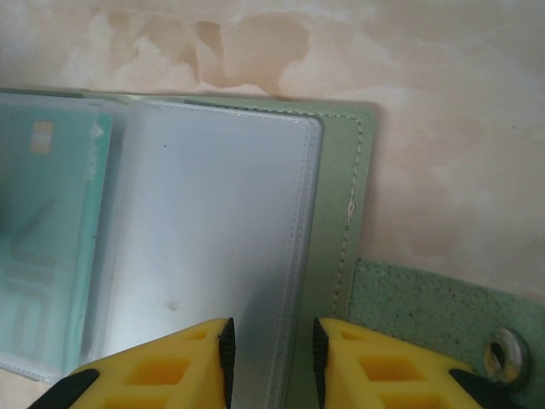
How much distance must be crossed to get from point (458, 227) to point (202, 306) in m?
0.075

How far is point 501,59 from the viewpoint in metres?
0.089

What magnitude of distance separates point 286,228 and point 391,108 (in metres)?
0.045

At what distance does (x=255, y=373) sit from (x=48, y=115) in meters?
0.109

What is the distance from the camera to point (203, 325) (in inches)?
3.29

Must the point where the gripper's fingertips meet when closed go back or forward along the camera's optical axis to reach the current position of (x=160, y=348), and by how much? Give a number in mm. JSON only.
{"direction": "back", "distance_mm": 21}

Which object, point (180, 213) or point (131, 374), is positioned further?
point (180, 213)

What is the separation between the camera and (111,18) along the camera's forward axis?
0.395ft

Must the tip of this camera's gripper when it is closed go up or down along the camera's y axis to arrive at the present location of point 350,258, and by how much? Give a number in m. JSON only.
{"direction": "up", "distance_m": 0.021}

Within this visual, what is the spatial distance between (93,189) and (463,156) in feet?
0.367

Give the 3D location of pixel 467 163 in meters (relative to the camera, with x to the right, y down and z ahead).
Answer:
(0.053, -0.012, 0.090)

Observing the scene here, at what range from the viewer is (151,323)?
0.337 feet

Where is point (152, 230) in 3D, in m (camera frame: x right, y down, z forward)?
(-0.037, 0.007, 0.103)

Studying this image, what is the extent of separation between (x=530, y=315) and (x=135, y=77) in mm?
138

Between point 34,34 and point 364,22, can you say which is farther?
point 34,34

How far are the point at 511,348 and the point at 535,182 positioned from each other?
4.2 centimetres

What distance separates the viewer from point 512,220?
0.284 ft

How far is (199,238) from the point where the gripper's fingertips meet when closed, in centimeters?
3.5

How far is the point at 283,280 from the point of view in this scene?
0.306 feet

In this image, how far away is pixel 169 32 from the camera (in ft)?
0.375

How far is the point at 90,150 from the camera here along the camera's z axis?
0.358 ft

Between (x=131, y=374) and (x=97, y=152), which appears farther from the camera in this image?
(x=97, y=152)

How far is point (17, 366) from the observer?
116 millimetres

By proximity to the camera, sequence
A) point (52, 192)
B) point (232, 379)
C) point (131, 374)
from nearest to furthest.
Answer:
point (131, 374) < point (232, 379) < point (52, 192)

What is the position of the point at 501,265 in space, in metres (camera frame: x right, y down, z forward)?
(0.060, 0.015, 0.087)

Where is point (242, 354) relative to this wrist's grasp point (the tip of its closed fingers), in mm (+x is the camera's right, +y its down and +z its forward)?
(-9, 7, 3)

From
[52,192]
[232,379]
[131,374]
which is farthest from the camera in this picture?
[52,192]
